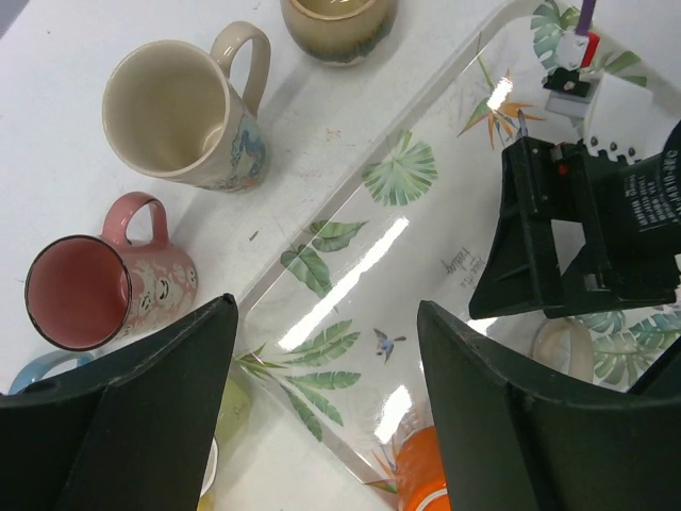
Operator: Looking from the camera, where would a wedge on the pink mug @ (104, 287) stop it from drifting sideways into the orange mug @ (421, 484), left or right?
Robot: Right.
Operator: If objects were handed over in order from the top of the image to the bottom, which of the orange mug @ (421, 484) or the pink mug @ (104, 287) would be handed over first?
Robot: The pink mug.
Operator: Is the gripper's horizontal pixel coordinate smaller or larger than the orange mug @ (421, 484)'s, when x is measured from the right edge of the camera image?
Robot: Larger.
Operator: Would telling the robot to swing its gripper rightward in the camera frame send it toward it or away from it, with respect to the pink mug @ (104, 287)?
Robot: Away from it.
